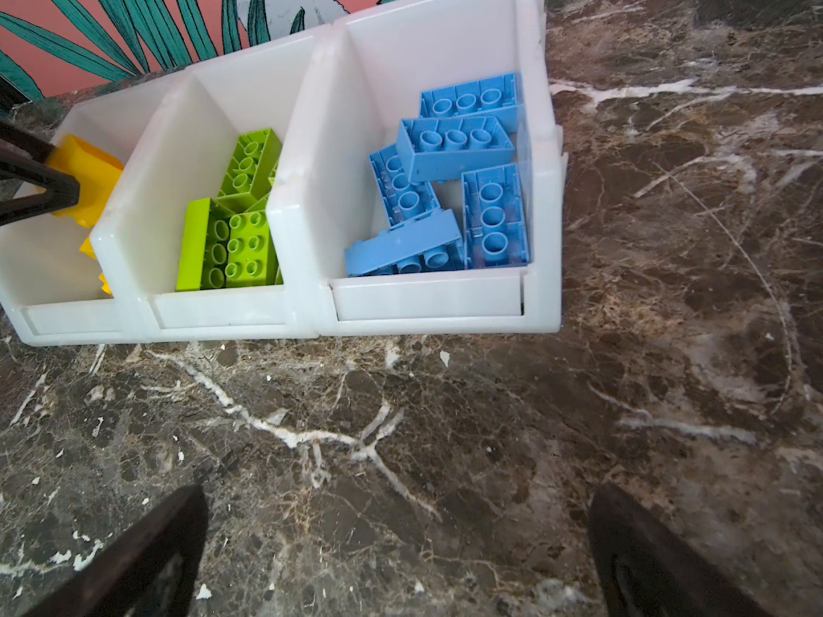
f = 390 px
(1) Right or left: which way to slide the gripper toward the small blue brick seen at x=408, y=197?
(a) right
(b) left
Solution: a
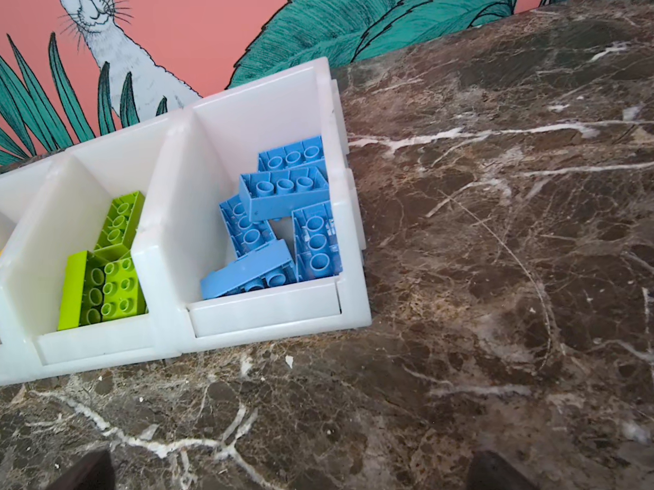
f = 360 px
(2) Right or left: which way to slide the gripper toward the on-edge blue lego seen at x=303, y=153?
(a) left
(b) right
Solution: b
